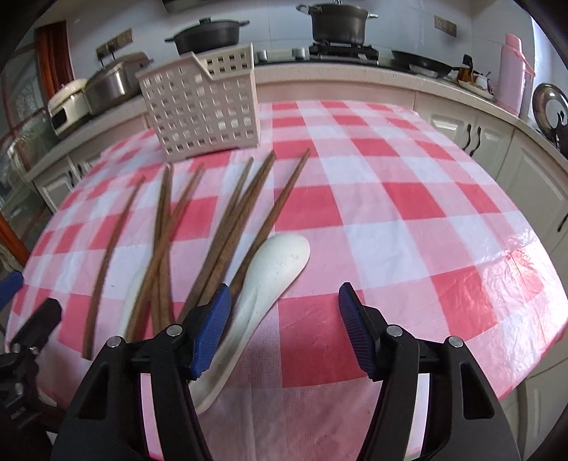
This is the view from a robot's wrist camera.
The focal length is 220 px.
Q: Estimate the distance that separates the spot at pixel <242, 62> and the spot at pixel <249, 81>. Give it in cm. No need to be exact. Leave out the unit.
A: 8
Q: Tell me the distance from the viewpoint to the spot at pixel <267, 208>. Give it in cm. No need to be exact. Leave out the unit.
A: 20
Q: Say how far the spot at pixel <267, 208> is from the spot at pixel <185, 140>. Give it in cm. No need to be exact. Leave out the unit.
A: 17
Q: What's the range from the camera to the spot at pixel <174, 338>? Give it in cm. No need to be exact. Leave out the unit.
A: 7
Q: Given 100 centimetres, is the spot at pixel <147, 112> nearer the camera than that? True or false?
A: true
